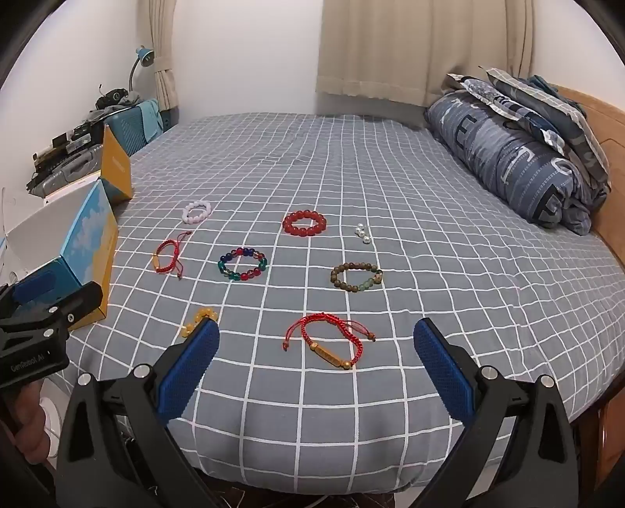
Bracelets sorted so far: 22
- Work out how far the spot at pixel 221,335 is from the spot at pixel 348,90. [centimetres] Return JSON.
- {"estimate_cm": 114.7}
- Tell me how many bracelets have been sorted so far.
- So far, 22 bracelets have been sorted.
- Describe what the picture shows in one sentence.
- Several beaded and corded bracelets are spread out on a bed with a grey and white checked sheet, with folded bedding and an open box nearby and dark gripper jaws with blue pads in the foreground.
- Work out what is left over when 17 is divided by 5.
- A remainder of 2
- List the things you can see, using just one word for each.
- Bracelets, bed, sheet, bedding, box, curtains, lamp, gripper, hand
